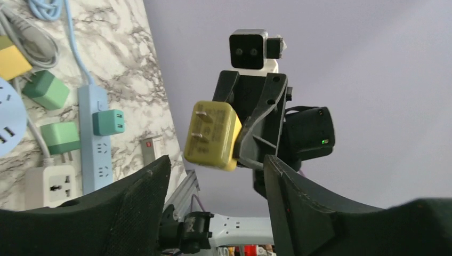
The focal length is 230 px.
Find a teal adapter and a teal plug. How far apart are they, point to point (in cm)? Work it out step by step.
Teal adapter: at (46, 90), depth ≈ 32.5 cm
Teal plug: at (109, 118), depth ≈ 39.1 cm
Offset across the image ≈ 6.7 cm
Depth offset = 39.1 − 32.5 = 6.6 cm
Straight-line distance = √(offset across the image² + depth offset²) = √(6.7² + 6.6²) = 9.4 cm
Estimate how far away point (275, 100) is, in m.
0.219
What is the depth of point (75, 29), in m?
0.426
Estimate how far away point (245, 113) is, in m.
0.247
